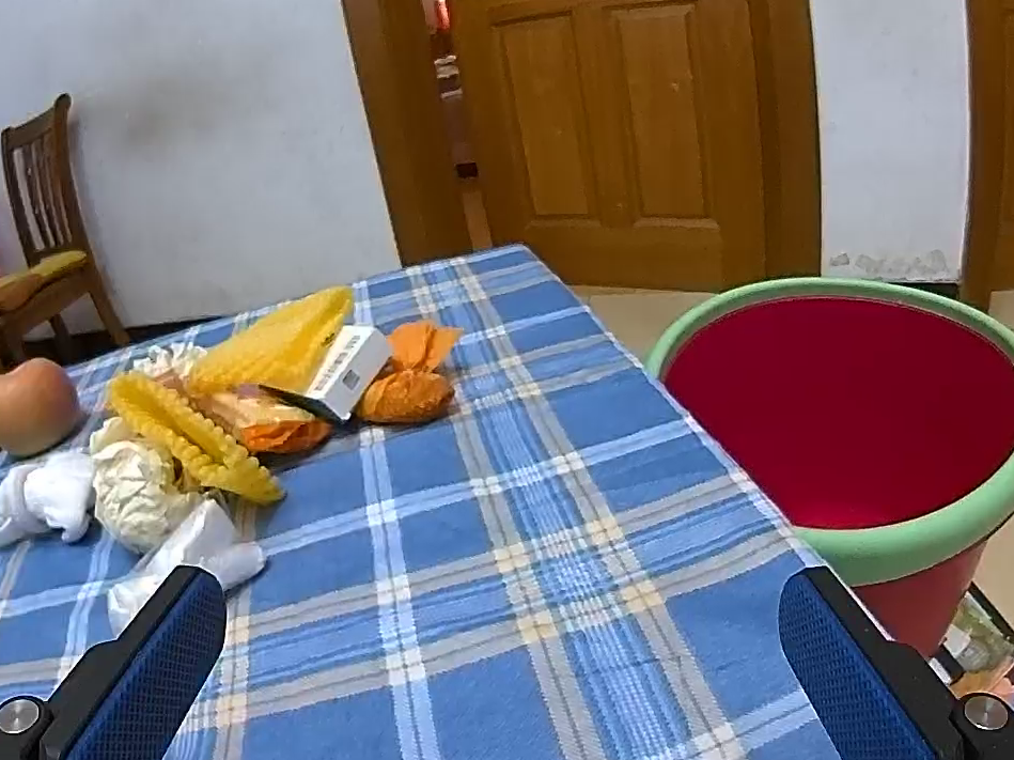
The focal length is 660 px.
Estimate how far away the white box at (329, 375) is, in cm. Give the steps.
True size ≈ 5.3 cm
Opposite edges: (306, 409), (363, 326)
Size in the image = √((363 − 306)² + (409 − 326)²) = 101 px
Depth = focal length × true size / size in the image = 660 × 5.3 / 101 = 34.6 cm
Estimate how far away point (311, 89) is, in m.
1.404
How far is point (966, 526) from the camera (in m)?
0.238
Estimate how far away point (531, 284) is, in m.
0.490
